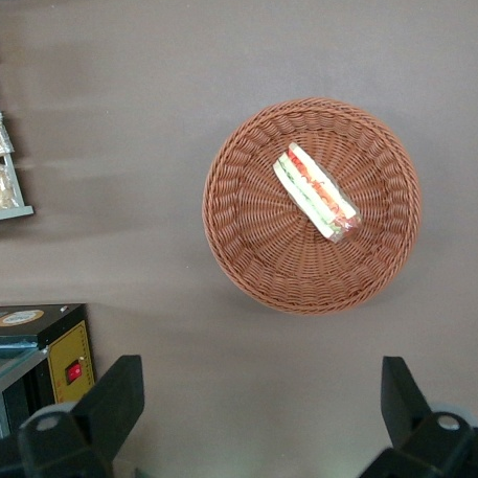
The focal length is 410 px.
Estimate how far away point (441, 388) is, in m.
0.645
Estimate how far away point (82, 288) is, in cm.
63.5
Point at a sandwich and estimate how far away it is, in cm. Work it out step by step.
Position in the image: (316, 195)
Endpoints: (298, 207), (330, 178)
Size in the image = √((330 - 298)² + (207 - 178)²) = 43 px
True size ≈ 5.2 cm
Distance from the camera = focal length × true size / size in the image = 410 × 5.2 / 43 = 49.6 cm
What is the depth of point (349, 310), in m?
0.627
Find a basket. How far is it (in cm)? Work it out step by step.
Position in the image: (241, 239)
Endpoints: (222, 146), (402, 266)
Size in the image = √((402 - 222)² + (266 - 146)²) = 216 px
True size ≈ 29.1 cm
Distance from the camera = focal length × true size / size in the image = 410 × 29.1 / 216 = 55.2 cm
